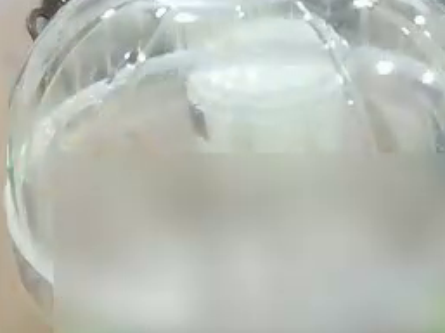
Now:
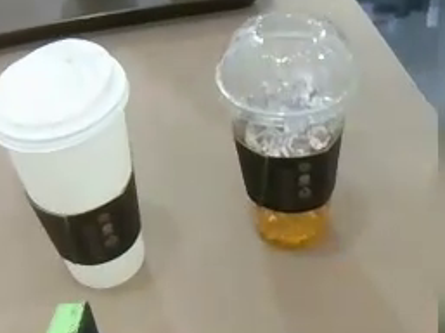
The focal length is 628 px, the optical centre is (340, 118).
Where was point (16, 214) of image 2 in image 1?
hidden
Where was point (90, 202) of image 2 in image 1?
hidden
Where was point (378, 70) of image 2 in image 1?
out of view
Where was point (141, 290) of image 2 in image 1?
hidden
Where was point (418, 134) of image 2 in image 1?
out of view
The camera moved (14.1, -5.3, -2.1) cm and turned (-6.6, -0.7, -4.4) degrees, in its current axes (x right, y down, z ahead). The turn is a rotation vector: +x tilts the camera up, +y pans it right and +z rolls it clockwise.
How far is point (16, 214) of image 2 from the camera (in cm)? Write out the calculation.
In image 1: hidden, so can't triangulate
Estimated depth ≈ 47.6 cm
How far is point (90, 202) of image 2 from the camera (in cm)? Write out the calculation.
In image 1: hidden, so can't triangulate
Estimated depth ≈ 36.8 cm
